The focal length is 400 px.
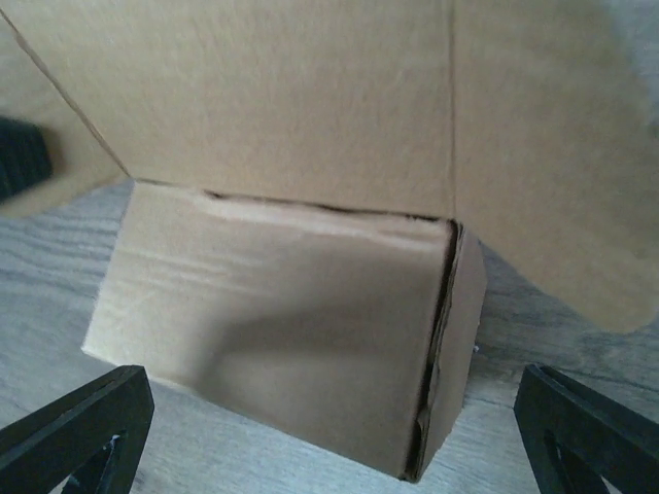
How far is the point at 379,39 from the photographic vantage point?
6.6cm

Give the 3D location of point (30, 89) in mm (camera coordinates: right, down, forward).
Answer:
(-80, -43, 107)

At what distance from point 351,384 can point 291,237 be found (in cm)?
4.0

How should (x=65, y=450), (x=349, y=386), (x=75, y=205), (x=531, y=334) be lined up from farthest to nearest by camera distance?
(x=75, y=205)
(x=531, y=334)
(x=349, y=386)
(x=65, y=450)

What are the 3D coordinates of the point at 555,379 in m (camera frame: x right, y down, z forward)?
(0.048, 0.028, 0.084)

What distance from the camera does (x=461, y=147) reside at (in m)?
0.074

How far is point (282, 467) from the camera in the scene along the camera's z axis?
199 mm

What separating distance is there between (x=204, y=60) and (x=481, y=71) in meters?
0.055

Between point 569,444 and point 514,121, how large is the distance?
5.9cm

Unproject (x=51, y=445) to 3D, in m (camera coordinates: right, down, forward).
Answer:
(-0.043, 0.031, 0.062)

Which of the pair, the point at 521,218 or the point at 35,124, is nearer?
the point at 521,218

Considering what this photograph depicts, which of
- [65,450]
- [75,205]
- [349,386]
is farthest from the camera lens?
[75,205]

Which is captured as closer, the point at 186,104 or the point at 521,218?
the point at 521,218

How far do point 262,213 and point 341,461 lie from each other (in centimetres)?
13.8

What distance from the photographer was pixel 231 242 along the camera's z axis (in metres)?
0.113

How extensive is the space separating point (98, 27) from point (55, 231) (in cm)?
27.2

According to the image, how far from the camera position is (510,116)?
0.204 ft

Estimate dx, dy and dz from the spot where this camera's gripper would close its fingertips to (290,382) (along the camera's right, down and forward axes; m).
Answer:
(-0.010, -0.002, 0.002)

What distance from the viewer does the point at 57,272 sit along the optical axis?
29.4 cm

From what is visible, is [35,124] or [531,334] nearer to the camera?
[35,124]

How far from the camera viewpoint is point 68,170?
122mm

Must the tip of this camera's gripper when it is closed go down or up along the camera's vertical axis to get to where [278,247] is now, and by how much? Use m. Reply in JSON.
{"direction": "up", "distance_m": 0.034}

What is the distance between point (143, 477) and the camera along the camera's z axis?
0.228 m

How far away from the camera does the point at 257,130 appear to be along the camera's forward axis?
3.64 inches

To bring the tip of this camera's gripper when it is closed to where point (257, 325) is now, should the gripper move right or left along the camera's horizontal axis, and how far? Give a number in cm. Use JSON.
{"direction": "left", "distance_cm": 2.0}

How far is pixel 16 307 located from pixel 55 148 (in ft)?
0.833

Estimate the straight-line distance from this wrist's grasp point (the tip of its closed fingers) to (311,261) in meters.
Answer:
0.032
